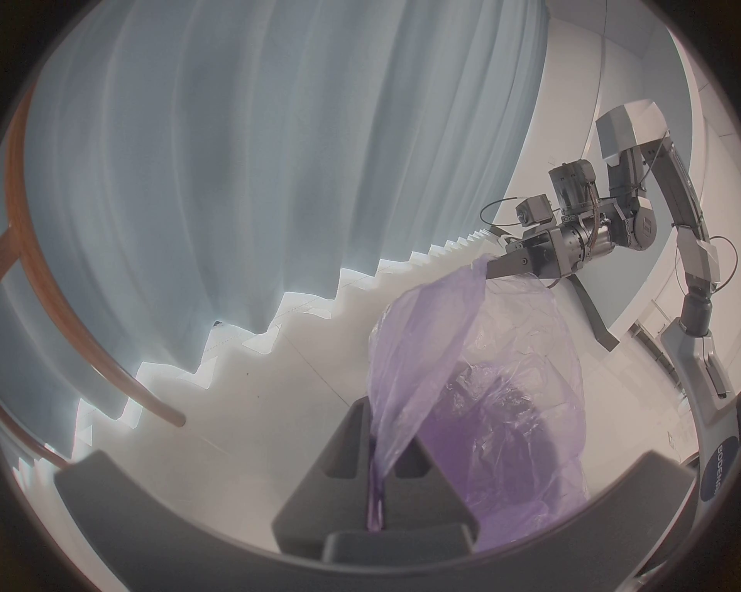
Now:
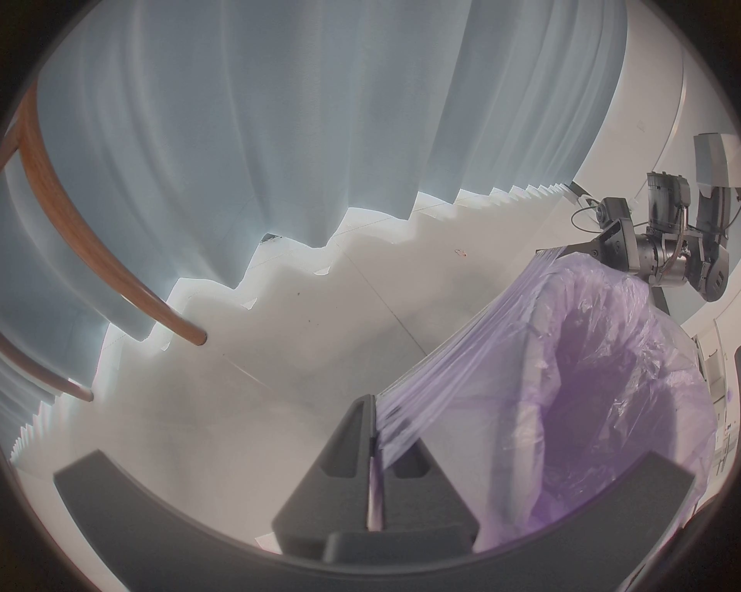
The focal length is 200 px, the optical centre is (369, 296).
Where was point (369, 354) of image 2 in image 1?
[310, 418]
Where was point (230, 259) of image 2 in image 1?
[189, 349]
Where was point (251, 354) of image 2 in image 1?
[214, 427]
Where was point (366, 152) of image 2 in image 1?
[294, 248]
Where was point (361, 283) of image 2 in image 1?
[299, 360]
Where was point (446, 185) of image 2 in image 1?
[367, 261]
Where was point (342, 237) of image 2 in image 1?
[281, 319]
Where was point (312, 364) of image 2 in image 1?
[265, 432]
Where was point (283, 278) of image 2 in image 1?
[233, 360]
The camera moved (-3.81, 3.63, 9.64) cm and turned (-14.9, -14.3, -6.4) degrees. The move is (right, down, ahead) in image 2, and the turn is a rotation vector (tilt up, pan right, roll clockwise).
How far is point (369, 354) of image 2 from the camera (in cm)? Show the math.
In image 1: (310, 418)
Lens distortion: too large to triangulate
Depth ≈ 29.4 cm
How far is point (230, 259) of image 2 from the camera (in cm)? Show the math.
In image 1: (189, 349)
Lens distortion: too large to triangulate
Depth ≈ 27.3 cm
